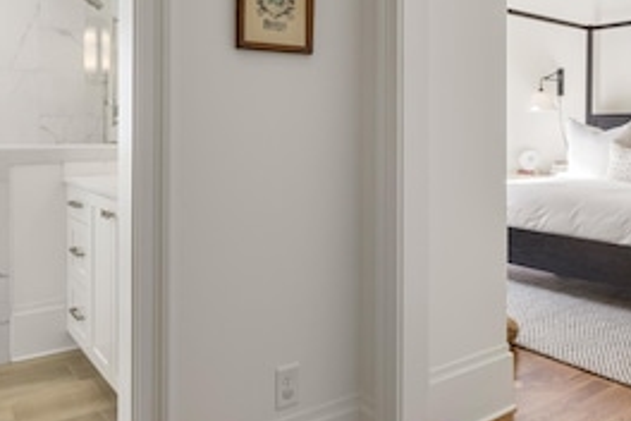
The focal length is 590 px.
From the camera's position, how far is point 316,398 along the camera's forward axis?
1.79 meters

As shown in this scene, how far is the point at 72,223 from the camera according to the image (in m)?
2.85

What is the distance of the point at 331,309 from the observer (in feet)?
5.89

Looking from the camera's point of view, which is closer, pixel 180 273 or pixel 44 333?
pixel 180 273

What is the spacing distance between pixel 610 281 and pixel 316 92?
244 cm

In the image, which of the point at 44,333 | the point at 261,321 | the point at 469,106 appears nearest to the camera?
the point at 261,321

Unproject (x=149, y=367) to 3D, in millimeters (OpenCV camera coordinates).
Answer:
(-390, 356, 1494)

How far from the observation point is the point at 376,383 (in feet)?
5.87

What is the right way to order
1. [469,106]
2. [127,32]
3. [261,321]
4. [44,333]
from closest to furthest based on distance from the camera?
[127,32], [261,321], [469,106], [44,333]

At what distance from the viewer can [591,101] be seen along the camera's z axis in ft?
17.2

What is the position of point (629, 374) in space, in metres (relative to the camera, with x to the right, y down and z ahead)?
(1.33, 0.66, 2.55)

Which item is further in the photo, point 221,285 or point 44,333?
point 44,333

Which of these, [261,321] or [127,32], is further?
[261,321]

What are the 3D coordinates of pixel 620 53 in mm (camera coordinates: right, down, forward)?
(2747, -1423, 5048)

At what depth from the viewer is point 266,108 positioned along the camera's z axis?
1.59 metres

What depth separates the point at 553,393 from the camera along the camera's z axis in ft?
7.94

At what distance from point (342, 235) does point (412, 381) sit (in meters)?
0.45

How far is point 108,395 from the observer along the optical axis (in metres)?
2.53

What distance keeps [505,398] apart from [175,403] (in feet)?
4.16

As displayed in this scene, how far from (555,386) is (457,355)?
2.13 feet

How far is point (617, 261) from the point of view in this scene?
3259mm

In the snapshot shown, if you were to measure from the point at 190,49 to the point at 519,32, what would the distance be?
16.0 ft

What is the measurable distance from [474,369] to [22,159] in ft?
7.21
